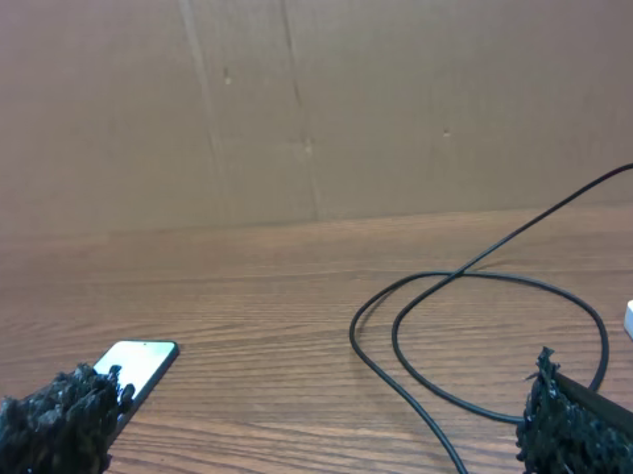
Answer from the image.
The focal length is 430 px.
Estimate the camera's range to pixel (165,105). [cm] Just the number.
64.1
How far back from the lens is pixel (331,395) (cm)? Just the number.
34.0
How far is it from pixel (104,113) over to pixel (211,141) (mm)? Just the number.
179
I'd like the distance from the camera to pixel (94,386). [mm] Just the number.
87
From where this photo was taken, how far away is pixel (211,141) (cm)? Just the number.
64.8
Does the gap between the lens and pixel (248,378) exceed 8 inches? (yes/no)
Yes.
